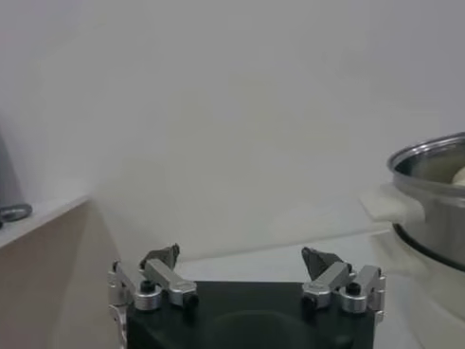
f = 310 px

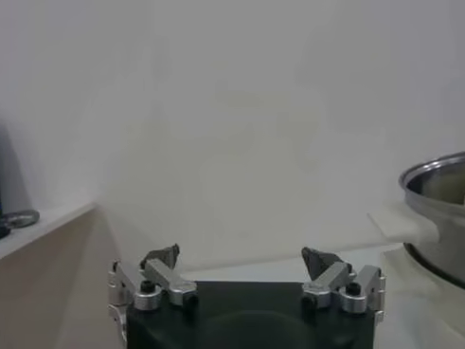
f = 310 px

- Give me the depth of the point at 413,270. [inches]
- Around 12.8 in.
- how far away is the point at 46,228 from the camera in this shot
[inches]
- Around 23.5 in.
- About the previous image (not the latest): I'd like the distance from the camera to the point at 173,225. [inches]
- Around 28.7 in.
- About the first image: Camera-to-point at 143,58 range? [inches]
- Around 26.3 in.
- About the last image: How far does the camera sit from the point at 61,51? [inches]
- Around 27.7 in.
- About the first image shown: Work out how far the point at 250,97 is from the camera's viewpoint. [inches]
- Around 25.7 in.
